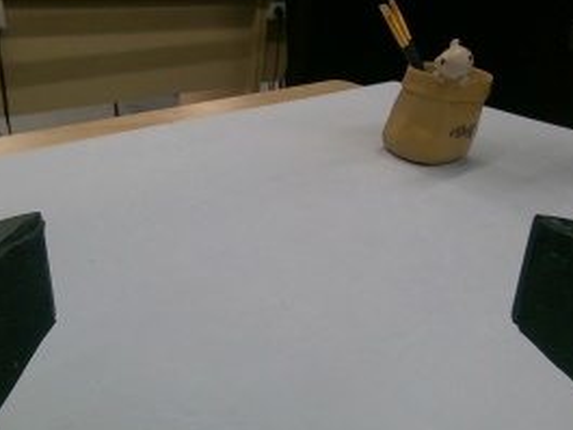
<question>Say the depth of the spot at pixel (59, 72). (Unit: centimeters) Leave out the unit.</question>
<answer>146.2</answer>
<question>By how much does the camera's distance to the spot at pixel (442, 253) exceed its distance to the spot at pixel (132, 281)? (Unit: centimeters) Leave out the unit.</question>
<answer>6.6</answer>
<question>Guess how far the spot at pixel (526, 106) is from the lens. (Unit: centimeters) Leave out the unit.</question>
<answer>104.3</answer>
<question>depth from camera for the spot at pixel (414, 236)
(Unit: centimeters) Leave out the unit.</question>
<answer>33.1</answer>
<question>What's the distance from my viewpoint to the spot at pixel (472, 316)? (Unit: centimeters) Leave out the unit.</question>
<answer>26.3</answer>
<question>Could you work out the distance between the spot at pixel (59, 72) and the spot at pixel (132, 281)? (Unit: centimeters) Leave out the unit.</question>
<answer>146.7</answer>
